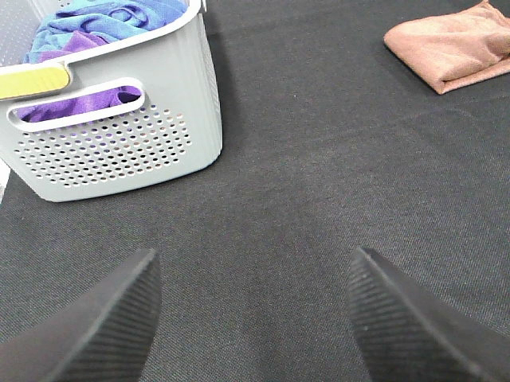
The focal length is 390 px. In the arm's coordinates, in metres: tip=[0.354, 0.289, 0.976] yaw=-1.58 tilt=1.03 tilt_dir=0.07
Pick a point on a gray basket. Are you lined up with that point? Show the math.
Gray basket: at (119, 143)
Where the gripper would land if lowered straight down: below the picture
Offset right in the picture ≈ -0.154 m
Offset up in the picture ≈ 0.222 m
Picture right, in the arm's axes = (cos(yaw), sin(yaw)) = (cos(-1.58), sin(-1.58)) = (-0.009, -1.000)
Picture up, in the arm's axes = (-sin(yaw), cos(yaw)) = (1.000, -0.009)
Move = offset right × picture right + offset up × picture up = -0.154 × (-0.009, -1.000) + 0.222 × (1.000, -0.009) = (0.223, 0.152) m
Target = tip + move = (0.354, 0.289) + (0.223, 0.152) = (0.577, 0.441) m
Distance to move = √(0.223² + 0.152²) = 0.270 m
Lined up (within 0.02 m)? 0.270 ≥ 0.02, so no
